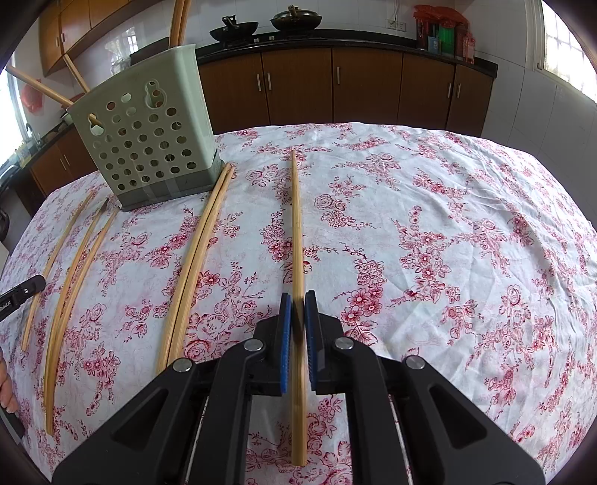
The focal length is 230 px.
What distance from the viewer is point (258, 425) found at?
8.7cm

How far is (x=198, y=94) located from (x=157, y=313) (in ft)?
0.601

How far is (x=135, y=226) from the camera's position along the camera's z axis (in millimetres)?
191

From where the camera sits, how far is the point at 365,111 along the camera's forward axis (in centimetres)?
119.0

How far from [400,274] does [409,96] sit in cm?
144.1

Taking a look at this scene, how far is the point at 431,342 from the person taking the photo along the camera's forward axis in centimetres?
10.7

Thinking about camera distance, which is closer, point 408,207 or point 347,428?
point 347,428

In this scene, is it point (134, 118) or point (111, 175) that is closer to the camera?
point (134, 118)

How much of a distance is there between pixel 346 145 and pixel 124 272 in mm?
272

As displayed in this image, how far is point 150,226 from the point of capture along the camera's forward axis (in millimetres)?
188

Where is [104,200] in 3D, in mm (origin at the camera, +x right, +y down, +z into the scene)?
(-275, -60, 236)

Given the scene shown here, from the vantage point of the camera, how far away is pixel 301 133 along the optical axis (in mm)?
284

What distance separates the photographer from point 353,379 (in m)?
0.058

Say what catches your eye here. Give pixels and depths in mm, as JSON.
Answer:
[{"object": "pale green perforated utensil holder", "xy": [149, 138], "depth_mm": 159}]

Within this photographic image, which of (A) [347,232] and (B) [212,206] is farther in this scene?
(B) [212,206]

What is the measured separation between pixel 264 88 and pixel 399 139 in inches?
44.59

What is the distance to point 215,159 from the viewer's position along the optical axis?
0.217 meters

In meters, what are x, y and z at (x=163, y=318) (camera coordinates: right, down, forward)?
(-0.090, 0.051, 0.128)
